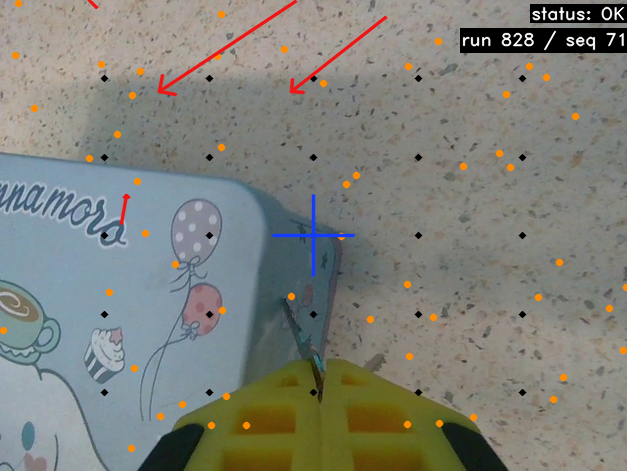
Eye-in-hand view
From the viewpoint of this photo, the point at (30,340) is 11.3 cm away.
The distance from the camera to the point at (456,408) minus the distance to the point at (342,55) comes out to -2.8 cm.
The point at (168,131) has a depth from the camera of 19.9 cm.
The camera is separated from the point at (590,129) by 13.6 cm.
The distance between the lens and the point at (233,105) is 18.7 cm.
